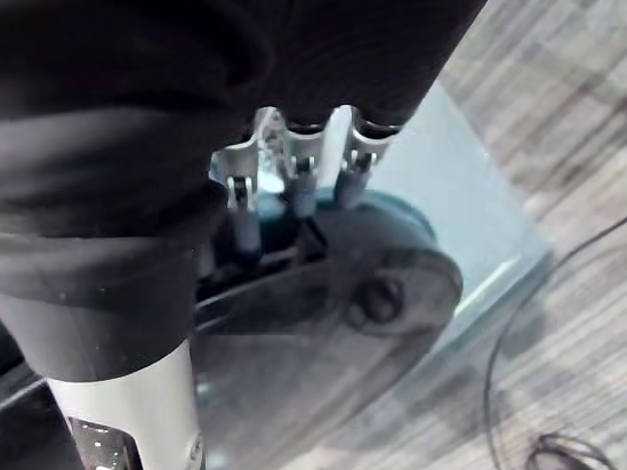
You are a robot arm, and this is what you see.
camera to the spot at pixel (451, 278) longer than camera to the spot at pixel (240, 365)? yep
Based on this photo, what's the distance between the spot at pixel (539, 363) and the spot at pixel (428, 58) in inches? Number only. 21.9
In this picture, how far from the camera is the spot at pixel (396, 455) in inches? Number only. 23.7
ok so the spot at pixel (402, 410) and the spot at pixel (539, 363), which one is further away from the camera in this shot spot at pixel (402, 410)
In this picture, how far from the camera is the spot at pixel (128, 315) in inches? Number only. 2.2
